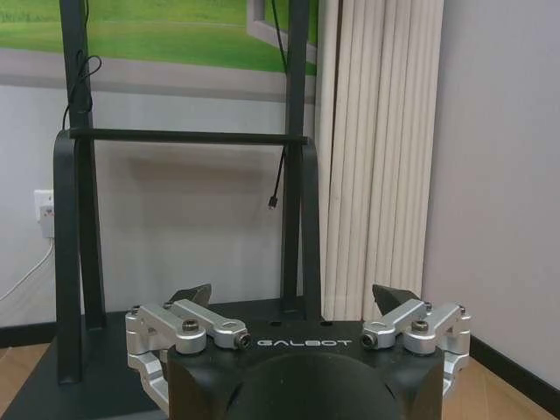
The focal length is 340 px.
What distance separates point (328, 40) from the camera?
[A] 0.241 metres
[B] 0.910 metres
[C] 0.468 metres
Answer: B
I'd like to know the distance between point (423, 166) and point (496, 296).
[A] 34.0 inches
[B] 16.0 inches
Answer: B
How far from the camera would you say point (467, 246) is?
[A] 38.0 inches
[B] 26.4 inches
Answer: A
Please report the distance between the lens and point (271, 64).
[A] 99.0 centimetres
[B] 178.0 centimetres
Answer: A
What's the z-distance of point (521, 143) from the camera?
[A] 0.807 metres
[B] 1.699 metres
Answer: A
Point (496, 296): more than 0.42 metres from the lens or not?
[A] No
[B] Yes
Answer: B
